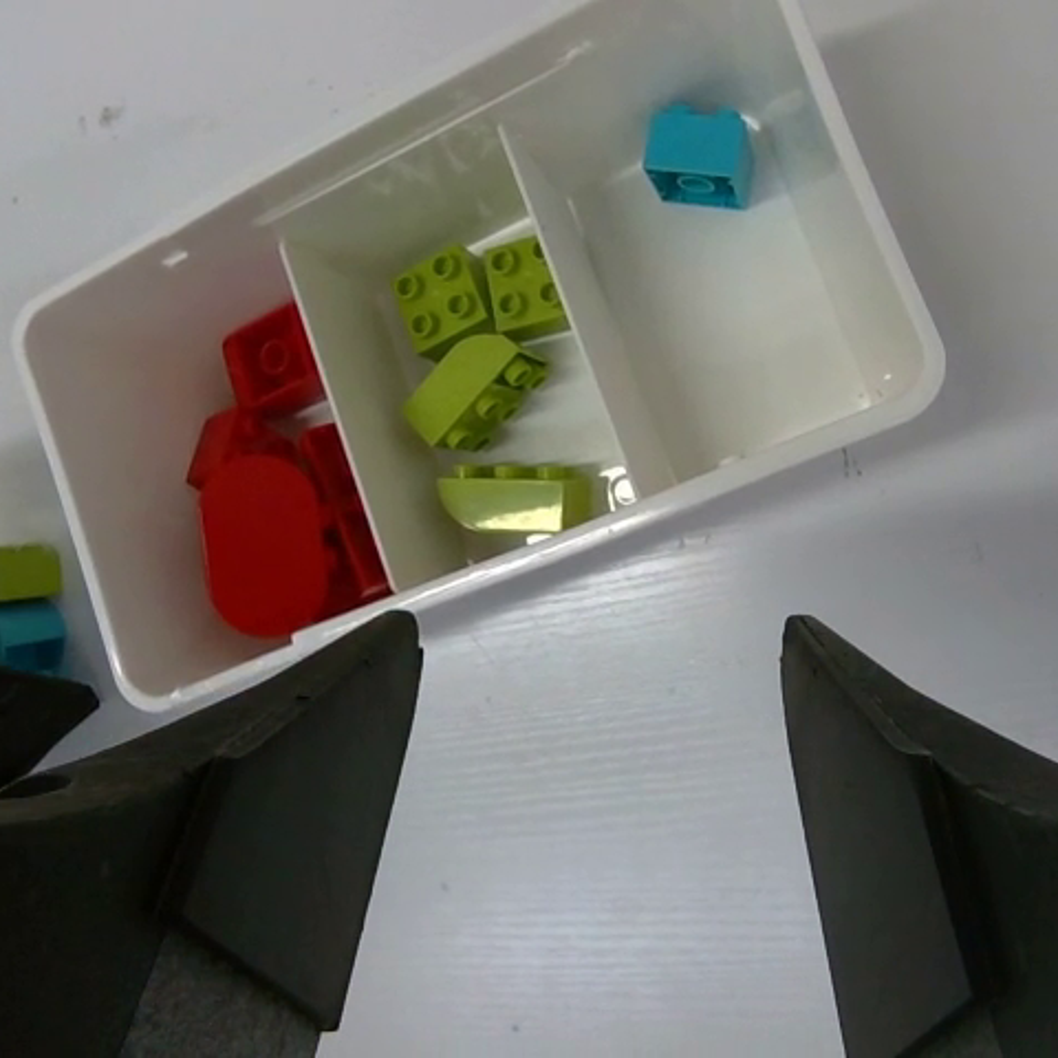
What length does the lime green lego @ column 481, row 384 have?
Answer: 4.5 cm end to end.
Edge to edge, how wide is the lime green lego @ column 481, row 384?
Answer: 3.1 cm
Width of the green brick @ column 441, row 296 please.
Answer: About 3.3 cm across.
